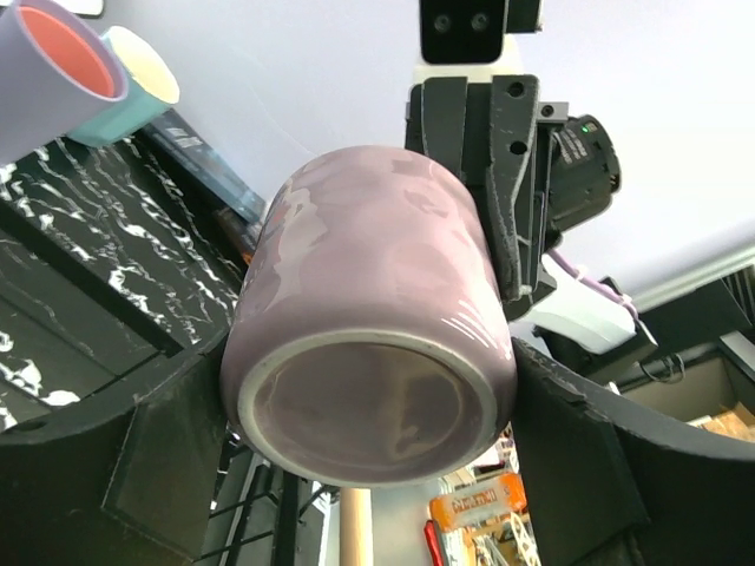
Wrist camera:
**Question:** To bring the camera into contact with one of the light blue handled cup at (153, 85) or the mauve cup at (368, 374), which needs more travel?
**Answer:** the light blue handled cup

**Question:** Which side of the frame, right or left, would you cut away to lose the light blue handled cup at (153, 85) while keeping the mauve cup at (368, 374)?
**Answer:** left

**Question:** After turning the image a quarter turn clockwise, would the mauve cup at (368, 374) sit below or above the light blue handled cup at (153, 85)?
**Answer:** below

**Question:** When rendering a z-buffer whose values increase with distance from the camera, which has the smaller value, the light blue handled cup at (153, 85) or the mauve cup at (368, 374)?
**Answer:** the mauve cup

